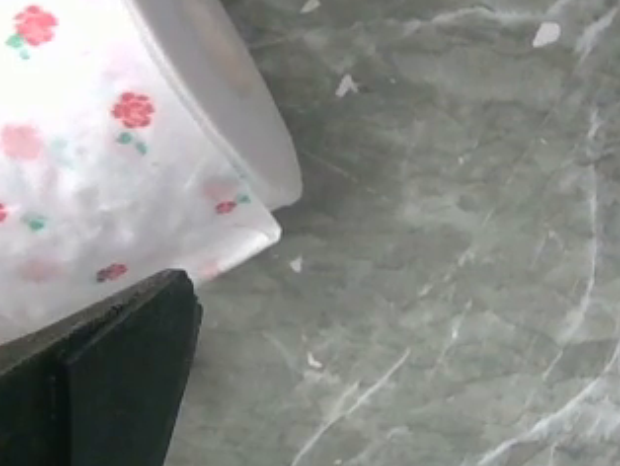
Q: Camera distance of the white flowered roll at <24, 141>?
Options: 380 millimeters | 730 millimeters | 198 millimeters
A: 198 millimeters
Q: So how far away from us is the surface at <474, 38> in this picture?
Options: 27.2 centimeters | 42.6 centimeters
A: 27.2 centimeters
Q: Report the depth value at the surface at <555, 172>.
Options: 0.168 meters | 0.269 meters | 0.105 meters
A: 0.269 meters
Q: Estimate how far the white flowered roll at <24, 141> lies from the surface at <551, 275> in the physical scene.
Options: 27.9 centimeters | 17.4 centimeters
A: 17.4 centimeters
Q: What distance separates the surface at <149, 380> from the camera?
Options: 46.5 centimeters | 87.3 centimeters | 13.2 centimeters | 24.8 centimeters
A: 13.2 centimeters
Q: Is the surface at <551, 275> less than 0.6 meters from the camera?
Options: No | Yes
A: Yes
